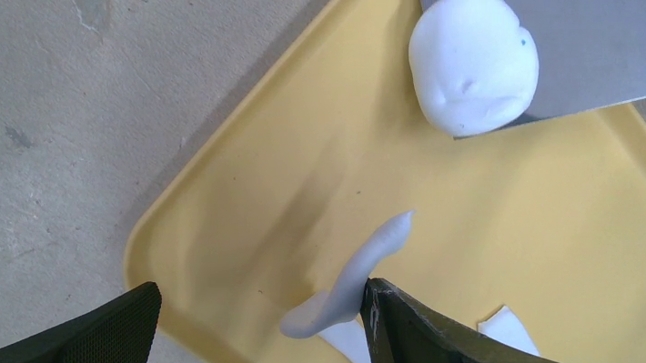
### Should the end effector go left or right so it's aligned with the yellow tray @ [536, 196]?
I'm going with right.

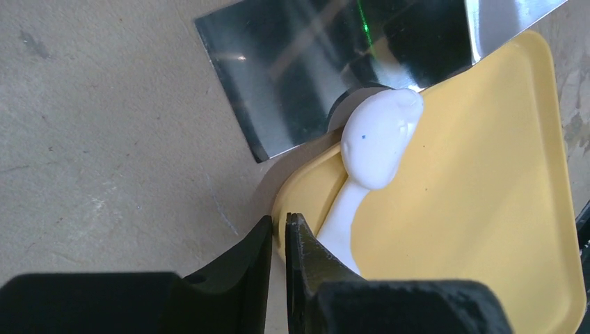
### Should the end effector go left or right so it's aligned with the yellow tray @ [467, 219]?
I'm going with right.

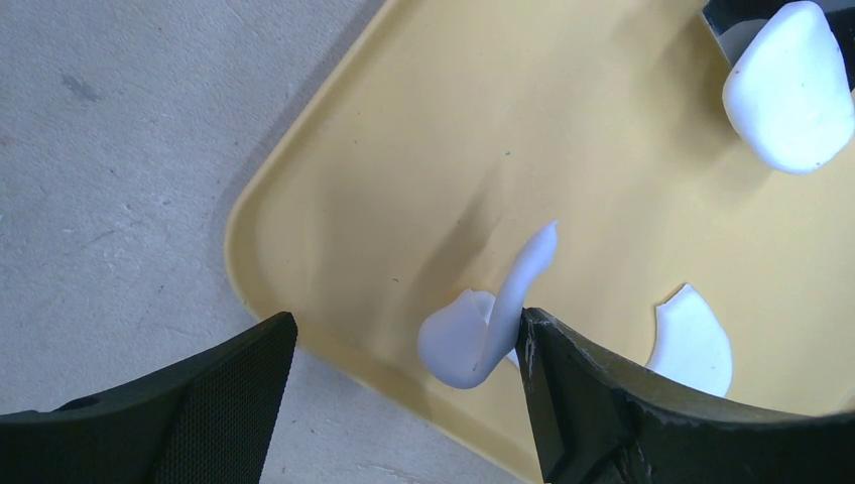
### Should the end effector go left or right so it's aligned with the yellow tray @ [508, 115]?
I'm going with right.

